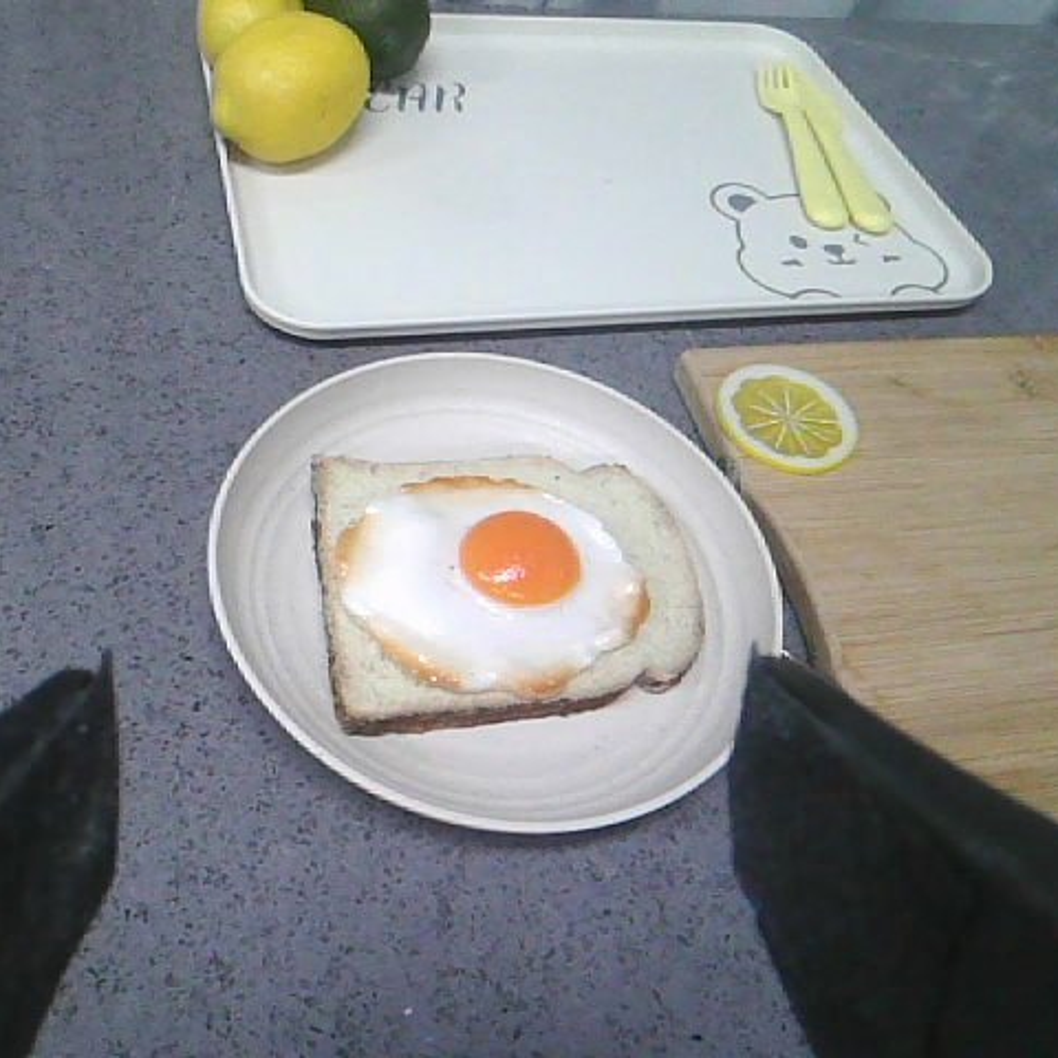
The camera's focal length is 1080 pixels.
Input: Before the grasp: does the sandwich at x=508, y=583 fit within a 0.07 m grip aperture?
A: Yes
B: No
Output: B
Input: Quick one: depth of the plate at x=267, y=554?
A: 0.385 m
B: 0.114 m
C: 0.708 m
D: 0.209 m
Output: A
